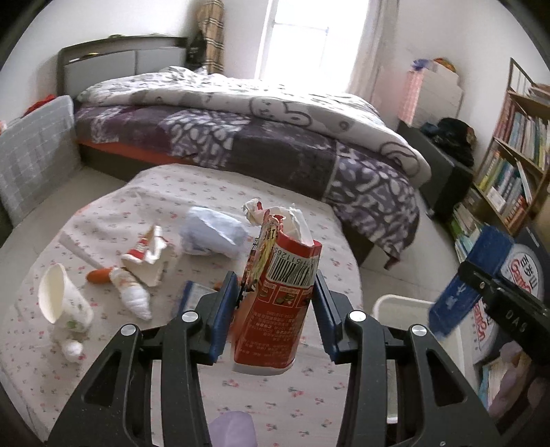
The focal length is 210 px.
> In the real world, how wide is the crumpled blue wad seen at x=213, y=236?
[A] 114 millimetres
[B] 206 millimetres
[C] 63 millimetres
C
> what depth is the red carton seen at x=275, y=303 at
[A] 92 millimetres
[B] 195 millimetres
A
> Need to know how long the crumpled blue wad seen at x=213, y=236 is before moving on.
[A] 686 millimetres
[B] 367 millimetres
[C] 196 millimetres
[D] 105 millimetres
D
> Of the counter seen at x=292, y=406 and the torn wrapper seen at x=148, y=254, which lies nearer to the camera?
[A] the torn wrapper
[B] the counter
B
